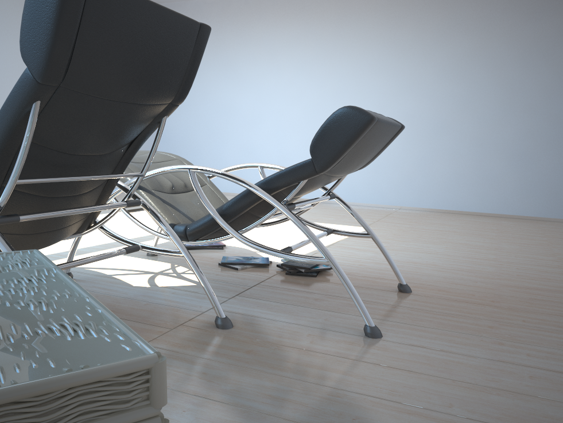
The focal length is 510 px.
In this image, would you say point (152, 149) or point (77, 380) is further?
point (152, 149)

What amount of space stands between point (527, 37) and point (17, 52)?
595 centimetres

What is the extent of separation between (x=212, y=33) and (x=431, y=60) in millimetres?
3296

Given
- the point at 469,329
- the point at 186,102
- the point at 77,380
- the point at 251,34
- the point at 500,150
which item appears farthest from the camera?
the point at 186,102

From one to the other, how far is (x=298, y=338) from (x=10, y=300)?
1397 mm

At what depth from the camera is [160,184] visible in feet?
9.12

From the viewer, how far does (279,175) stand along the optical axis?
227cm

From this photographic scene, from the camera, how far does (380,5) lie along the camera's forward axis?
6700 millimetres

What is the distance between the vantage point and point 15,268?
3.40ft

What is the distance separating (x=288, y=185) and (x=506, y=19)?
5.18 meters

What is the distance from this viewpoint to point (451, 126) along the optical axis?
6.50 metres

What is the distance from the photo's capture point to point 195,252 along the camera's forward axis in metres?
3.66

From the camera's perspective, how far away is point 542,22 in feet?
19.6

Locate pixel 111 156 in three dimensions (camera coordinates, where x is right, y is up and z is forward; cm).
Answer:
(-68, 22, 202)

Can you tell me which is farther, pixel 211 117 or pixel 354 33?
pixel 211 117

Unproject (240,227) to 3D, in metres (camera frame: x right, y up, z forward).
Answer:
(-0.21, -0.08, 2.61)

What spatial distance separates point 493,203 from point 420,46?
221 cm

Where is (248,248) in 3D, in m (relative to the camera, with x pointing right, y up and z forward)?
(-0.25, -0.28, 3.86)

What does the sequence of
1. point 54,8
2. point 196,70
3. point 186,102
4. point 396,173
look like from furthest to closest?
point 186,102 → point 396,173 → point 196,70 → point 54,8

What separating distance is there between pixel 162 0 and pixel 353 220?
483 cm

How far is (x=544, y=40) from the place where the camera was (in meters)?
6.00

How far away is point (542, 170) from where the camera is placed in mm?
6148

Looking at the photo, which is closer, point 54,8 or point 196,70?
point 54,8
